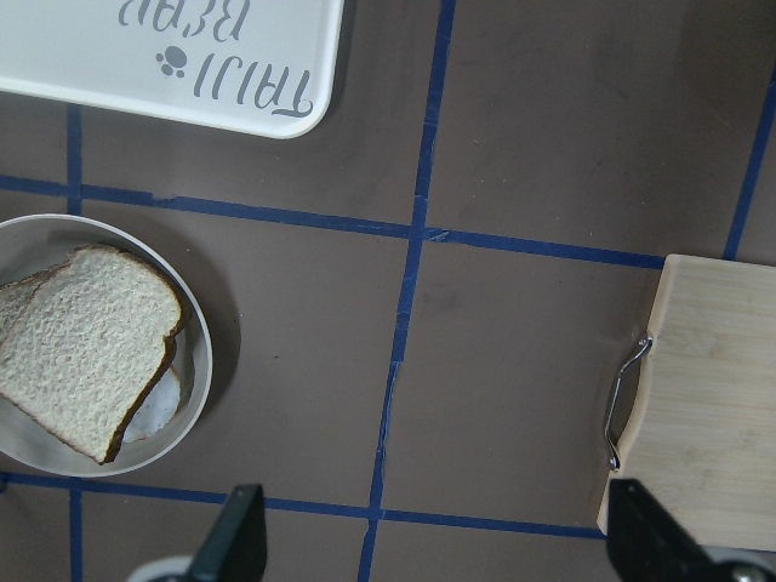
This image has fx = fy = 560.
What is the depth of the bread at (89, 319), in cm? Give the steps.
Actual size ≈ 13.5 cm
Edge pixels: (33, 417), (129, 253)
Size in pixels = sqrt((129 - 33)^2 + (417 - 253)^2) = 190 px
Distance = focal length * actual size / size in pixels = 560 * 13.5 / 190 = 39.8 cm
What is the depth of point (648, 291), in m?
0.429
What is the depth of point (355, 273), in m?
0.420
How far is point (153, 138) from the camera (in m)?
0.393
